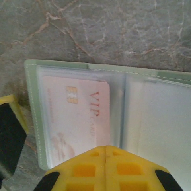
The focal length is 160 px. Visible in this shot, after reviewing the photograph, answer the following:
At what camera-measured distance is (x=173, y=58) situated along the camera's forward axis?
0.242 feet

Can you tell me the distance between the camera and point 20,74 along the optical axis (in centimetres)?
15.0

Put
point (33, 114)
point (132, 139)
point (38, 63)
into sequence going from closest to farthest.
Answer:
point (132, 139) < point (38, 63) < point (33, 114)

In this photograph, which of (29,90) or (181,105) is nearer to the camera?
(181,105)

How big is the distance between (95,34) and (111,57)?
1.8cm

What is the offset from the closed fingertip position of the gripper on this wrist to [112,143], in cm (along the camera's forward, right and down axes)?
(1.3, 0.5, -0.1)

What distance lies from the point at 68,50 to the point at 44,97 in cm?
4.6

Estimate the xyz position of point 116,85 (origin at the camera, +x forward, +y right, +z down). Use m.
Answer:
(0.095, 0.013, -0.006)

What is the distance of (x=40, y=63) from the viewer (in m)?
0.129

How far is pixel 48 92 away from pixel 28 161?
0.340 ft

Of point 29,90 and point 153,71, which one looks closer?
point 153,71

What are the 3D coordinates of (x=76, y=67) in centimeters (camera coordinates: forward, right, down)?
(10.9, -1.3, -2.0)

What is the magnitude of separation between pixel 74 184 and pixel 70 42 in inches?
3.39

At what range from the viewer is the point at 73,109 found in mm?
116

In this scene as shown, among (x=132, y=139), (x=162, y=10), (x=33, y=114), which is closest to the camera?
(x=162, y=10)

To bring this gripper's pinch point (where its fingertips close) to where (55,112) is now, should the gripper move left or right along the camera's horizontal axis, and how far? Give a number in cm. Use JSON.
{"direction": "left", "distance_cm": 3.8}

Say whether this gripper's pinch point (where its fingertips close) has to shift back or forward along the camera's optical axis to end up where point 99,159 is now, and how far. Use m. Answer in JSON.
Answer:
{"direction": "back", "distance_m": 0.020}

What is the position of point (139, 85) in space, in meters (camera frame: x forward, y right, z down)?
(0.086, 0.025, -0.006)

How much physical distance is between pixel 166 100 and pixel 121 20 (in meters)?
0.050

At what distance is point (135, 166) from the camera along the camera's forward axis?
7.0cm

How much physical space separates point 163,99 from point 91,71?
0.048 m

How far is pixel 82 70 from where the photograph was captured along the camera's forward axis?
10.6cm

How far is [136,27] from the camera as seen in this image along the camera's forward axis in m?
0.080

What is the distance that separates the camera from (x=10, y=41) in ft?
0.477

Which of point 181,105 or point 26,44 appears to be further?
point 26,44

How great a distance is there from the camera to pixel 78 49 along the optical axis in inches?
4.13

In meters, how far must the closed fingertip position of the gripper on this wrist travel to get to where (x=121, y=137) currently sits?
0.015
